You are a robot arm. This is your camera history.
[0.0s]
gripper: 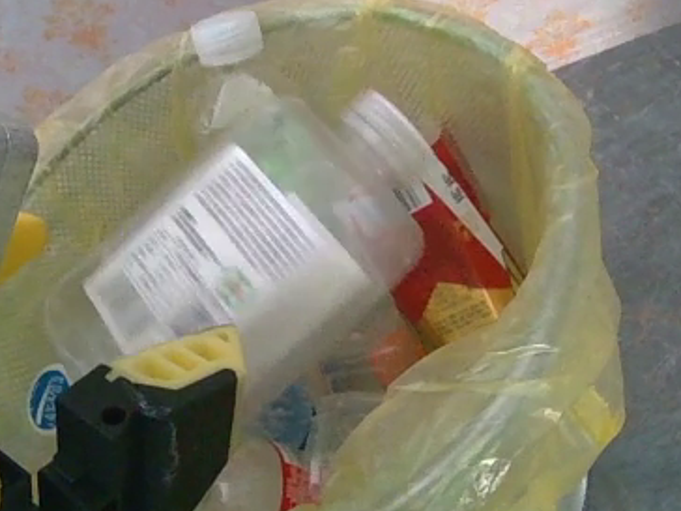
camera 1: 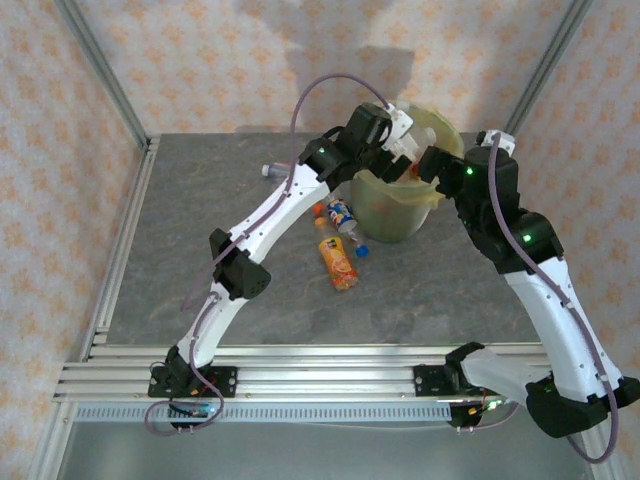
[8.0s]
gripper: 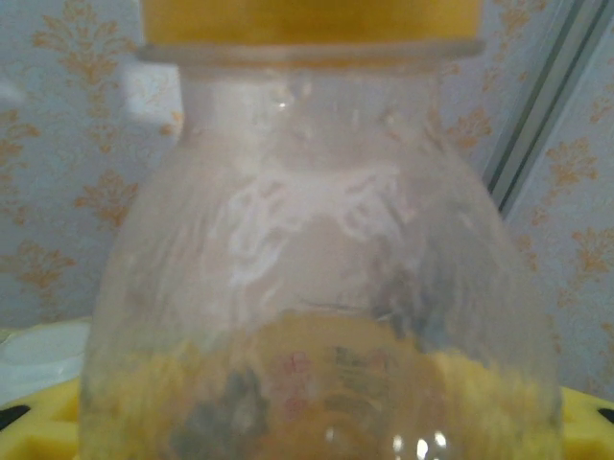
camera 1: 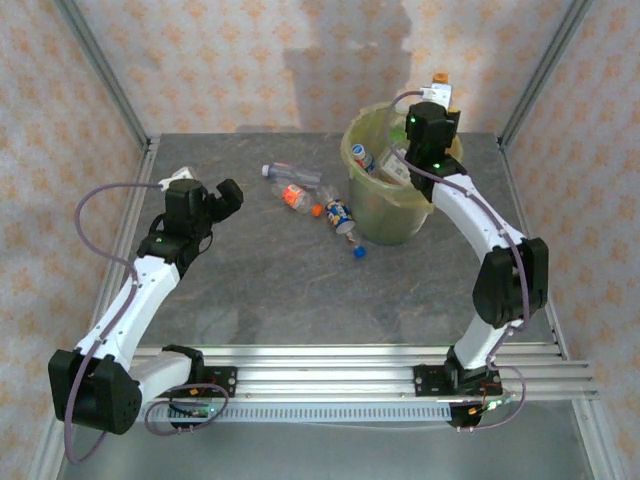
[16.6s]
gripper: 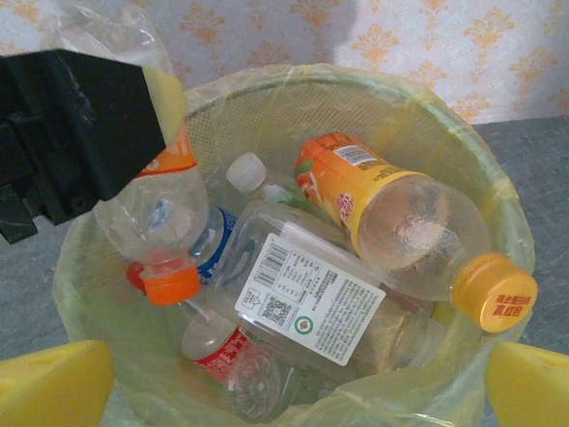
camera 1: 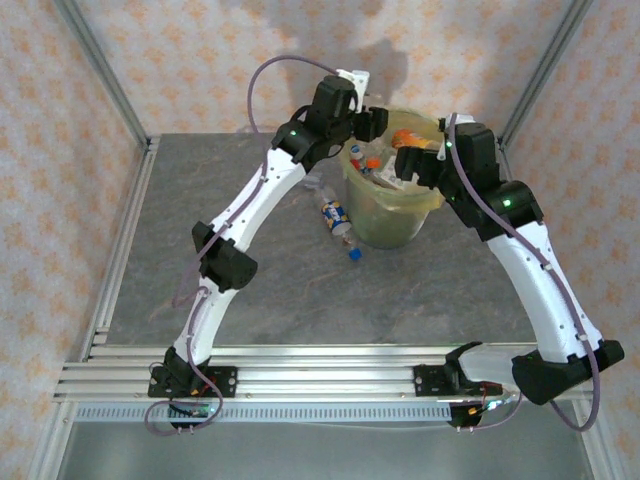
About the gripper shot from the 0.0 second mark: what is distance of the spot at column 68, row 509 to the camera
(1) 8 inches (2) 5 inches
(1) 8 inches
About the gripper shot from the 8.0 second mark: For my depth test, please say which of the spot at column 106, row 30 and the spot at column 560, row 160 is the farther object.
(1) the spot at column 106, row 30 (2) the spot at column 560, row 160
(2) the spot at column 560, row 160
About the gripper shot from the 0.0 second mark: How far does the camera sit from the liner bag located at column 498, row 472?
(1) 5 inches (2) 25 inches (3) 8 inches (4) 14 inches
(3) 8 inches
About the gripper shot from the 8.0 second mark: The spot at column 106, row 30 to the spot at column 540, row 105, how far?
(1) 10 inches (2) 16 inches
(2) 16 inches
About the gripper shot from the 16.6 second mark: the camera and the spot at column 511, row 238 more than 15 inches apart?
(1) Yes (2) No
(2) No
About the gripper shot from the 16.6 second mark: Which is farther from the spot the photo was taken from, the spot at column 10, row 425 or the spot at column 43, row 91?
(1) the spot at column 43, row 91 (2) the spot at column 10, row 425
(1) the spot at column 43, row 91
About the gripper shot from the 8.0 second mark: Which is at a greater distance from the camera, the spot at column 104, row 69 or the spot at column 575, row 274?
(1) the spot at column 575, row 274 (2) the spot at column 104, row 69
(1) the spot at column 575, row 274
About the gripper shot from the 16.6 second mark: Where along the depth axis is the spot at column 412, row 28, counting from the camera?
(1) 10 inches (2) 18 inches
(2) 18 inches
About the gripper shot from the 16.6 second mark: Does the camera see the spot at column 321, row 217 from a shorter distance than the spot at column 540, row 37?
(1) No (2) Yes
(2) Yes
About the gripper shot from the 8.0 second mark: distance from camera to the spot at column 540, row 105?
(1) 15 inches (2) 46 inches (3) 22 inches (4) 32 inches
(1) 15 inches
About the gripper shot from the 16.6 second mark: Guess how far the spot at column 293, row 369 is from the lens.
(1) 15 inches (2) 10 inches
(2) 10 inches
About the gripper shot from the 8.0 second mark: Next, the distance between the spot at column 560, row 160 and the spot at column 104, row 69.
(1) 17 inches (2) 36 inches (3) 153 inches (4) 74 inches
(1) 17 inches
